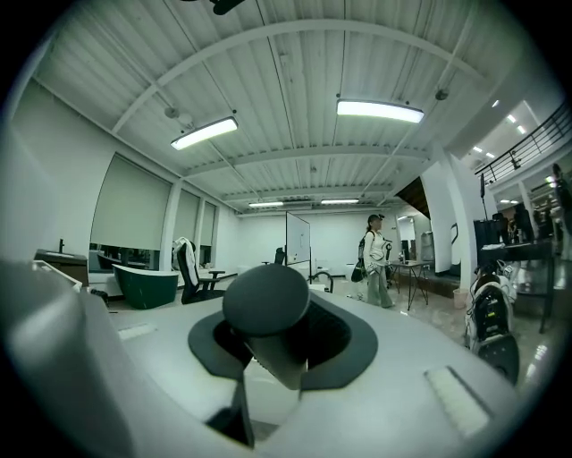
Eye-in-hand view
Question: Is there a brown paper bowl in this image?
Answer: no

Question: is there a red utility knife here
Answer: no

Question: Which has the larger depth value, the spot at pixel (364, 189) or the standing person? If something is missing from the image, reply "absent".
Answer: spot at pixel (364, 189)

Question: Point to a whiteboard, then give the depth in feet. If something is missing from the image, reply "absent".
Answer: (298, 235), 8.5 ft

